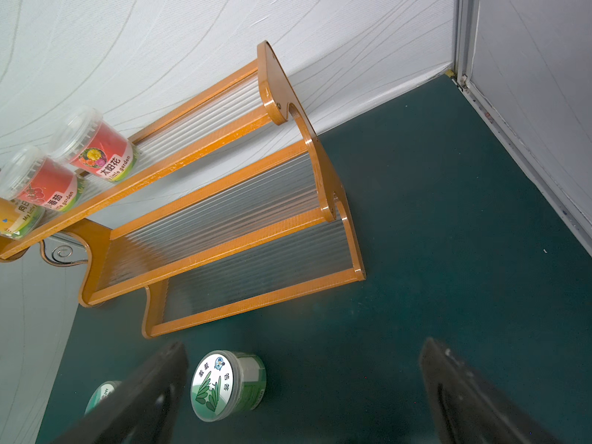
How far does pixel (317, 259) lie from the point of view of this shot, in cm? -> roughly 48.1 cm
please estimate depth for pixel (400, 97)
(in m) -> roughly 0.570 m
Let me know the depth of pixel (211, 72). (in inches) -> roughly 20.5 in
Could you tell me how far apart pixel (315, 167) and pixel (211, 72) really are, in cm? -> roughly 35.2 cm
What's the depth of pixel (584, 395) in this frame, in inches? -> roughly 10.8 in
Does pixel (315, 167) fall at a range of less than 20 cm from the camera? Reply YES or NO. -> NO
